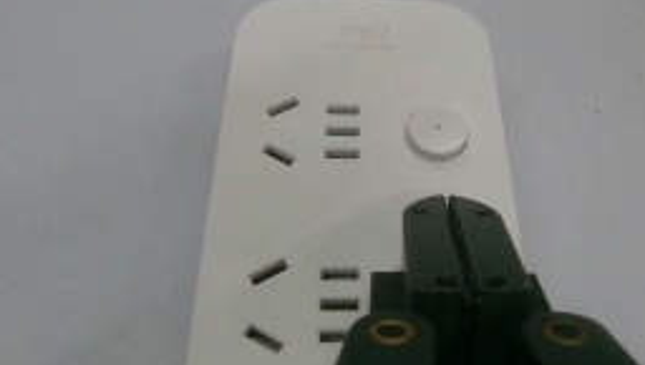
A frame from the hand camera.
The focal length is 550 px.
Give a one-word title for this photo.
Gripper

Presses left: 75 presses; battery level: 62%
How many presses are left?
There are 75 presses left.

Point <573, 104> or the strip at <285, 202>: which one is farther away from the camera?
Point <573, 104>

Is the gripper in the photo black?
Yes, the gripper is black.

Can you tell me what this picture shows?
A black two-fingered gripper is held over a white power strip with several socket slots and a round button, on a plain pale surface.

